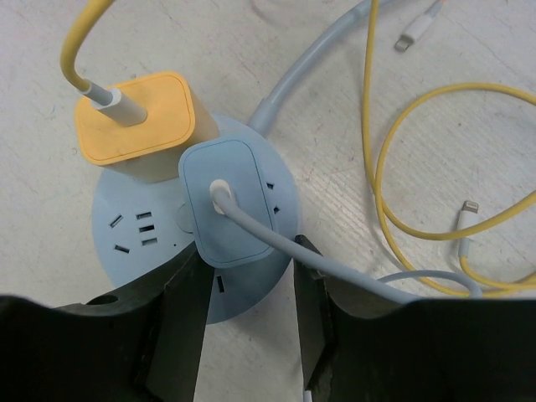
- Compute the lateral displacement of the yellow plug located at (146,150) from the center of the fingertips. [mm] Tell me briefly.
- Best guess: 38 millimetres left.
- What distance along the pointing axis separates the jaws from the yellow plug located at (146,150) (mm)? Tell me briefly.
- It's 9 millimetres.
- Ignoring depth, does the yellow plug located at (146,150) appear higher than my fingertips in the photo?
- Yes.
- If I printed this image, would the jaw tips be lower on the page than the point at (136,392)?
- No.
